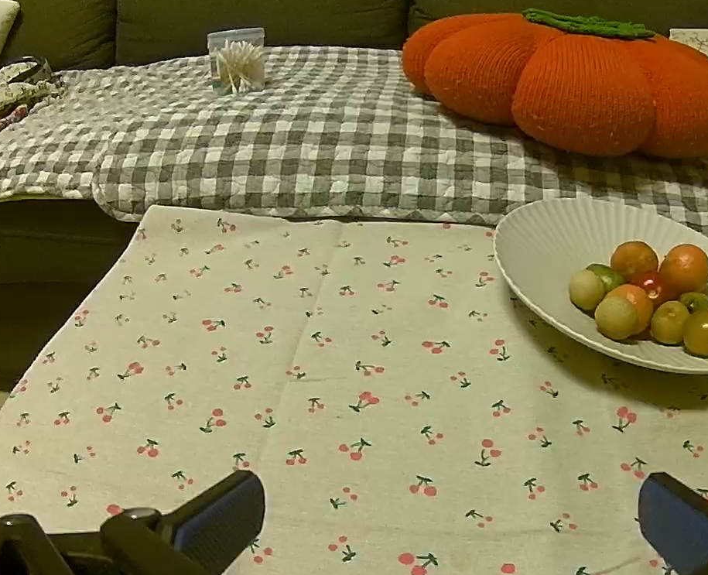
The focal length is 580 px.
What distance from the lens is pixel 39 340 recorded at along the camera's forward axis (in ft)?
2.15

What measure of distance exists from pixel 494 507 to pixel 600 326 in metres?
0.14

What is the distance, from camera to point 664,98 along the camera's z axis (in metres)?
0.44

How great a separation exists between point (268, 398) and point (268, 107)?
1.133 ft

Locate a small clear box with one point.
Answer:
(237, 59)

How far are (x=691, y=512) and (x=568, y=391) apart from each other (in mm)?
227

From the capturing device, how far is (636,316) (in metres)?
0.32

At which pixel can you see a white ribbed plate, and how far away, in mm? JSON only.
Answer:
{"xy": [537, 240], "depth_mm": 402}

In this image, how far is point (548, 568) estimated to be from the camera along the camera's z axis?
222 millimetres

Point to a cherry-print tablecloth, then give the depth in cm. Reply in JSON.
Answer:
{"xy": [382, 410], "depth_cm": 31.4}

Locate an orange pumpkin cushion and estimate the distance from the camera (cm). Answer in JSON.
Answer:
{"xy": [576, 77], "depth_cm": 44.2}

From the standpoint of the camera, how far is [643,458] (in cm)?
27.0

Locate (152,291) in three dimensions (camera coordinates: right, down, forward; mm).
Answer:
(-155, 1, 421)

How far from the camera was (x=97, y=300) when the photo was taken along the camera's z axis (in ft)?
1.35

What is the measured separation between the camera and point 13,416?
31.2 cm

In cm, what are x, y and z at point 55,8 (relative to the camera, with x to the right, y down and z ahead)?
(-61.8, -56.1, 94.6)

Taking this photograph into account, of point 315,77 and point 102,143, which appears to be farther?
point 315,77

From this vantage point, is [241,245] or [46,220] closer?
[241,245]

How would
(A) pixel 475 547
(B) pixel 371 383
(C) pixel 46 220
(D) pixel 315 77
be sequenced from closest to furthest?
(A) pixel 475 547
(B) pixel 371 383
(C) pixel 46 220
(D) pixel 315 77

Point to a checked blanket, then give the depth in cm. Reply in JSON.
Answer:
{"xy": [320, 147], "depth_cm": 50.7}

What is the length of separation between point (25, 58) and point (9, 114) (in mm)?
221

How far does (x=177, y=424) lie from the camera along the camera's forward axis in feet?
1.01
